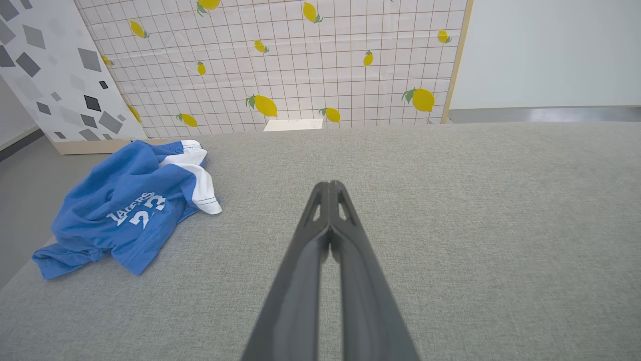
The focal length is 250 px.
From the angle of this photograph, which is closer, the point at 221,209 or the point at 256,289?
the point at 256,289

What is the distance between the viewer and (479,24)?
2.753 feet

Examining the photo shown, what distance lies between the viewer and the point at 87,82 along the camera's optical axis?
91.0cm

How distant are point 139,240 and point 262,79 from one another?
74.6 centimetres

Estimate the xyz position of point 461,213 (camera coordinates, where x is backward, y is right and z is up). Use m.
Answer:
(-0.253, 0.152, -0.045)

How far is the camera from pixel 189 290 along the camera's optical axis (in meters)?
0.22

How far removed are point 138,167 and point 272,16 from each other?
67.1 centimetres

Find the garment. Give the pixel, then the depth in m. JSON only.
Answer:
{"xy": [124, 211], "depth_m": 0.247}

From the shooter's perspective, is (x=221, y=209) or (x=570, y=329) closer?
(x=570, y=329)

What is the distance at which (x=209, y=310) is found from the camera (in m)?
0.20

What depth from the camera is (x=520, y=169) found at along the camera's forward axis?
0.989 ft

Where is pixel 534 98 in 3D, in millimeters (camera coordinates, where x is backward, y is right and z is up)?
(-989, 917, 306)

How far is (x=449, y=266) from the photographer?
210 mm

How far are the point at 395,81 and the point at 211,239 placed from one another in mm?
795

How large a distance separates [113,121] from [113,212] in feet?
3.49

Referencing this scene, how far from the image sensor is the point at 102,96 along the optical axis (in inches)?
37.17

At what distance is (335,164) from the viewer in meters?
0.34
